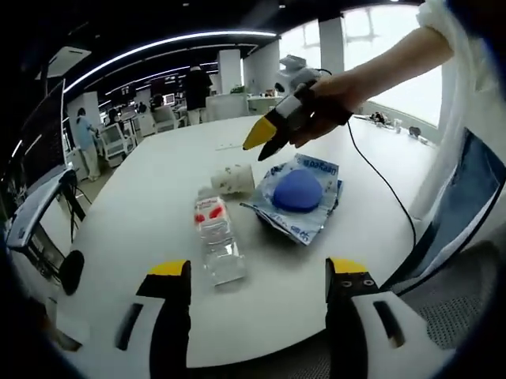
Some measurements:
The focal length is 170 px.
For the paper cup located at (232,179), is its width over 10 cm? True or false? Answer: false
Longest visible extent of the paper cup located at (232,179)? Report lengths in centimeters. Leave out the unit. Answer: 7.8
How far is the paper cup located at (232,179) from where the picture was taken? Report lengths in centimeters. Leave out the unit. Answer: 30.6
